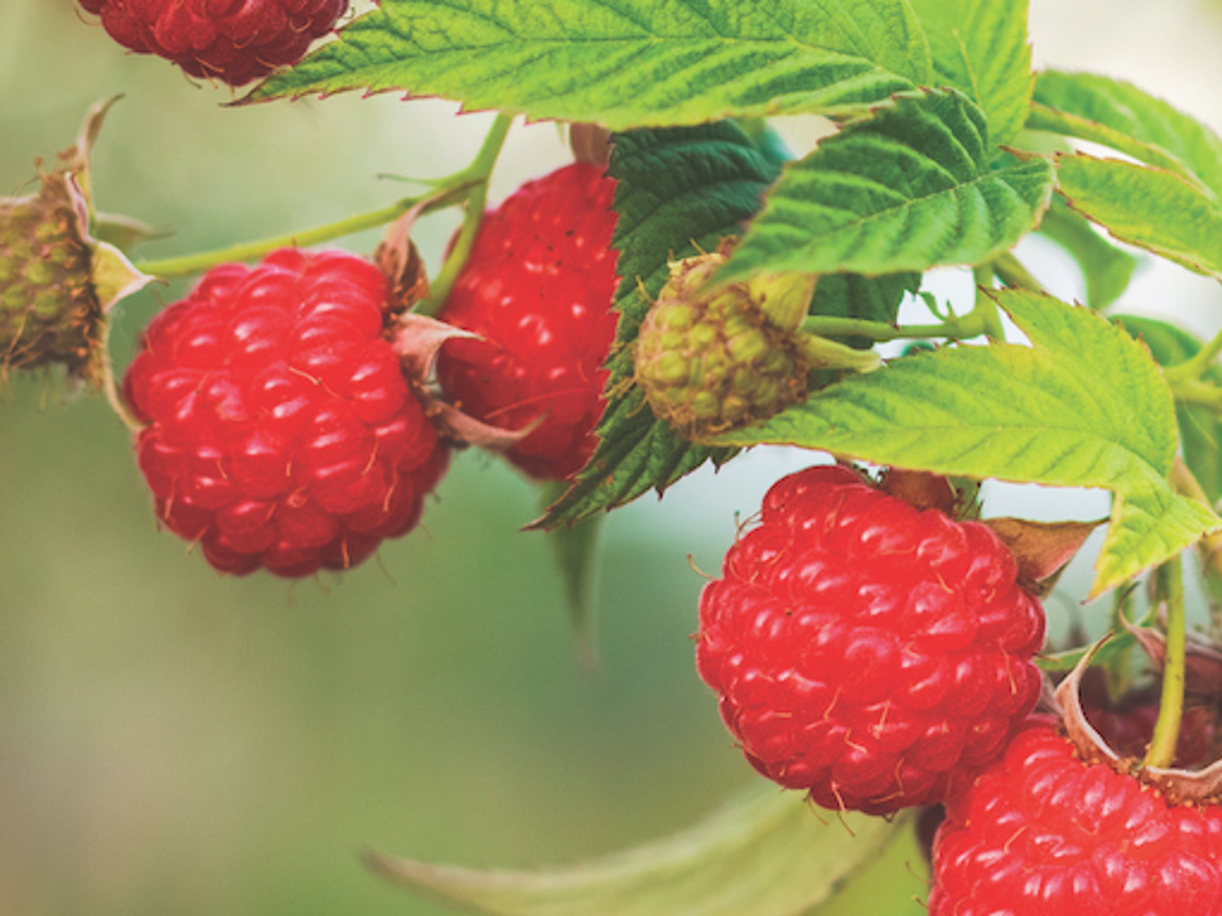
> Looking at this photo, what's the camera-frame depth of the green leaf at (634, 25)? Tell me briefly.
Around 9.9 cm.
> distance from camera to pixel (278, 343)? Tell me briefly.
The camera is 12.0 cm from pixel (278, 343).
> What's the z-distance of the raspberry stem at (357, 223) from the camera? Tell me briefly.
12.0 cm, roughly.
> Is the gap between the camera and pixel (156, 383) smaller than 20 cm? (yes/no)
yes
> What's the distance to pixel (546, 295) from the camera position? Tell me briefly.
I'd estimate 12.2 cm.
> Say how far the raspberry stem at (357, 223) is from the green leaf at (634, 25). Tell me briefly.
About 3.0 cm apart.
